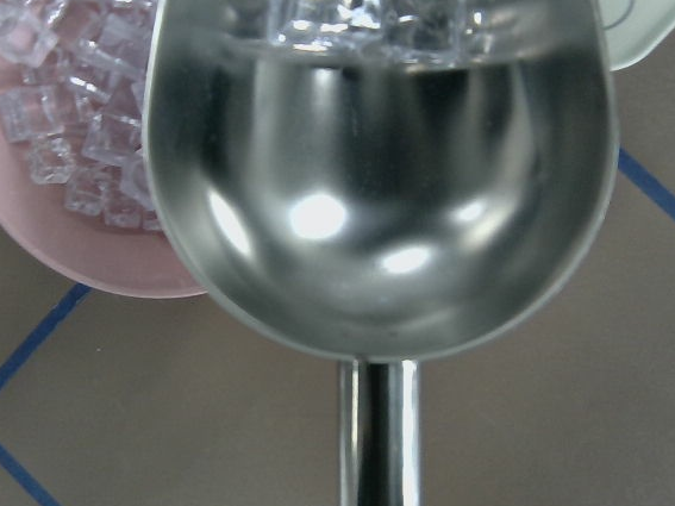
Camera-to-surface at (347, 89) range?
About 12.9 cm
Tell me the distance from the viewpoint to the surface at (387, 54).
About 13.0 cm
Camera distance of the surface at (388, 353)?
About 10.8 cm
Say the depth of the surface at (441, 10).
About 13.0 cm
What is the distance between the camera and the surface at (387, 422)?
About 9.8 cm
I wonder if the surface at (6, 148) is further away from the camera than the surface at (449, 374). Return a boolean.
False
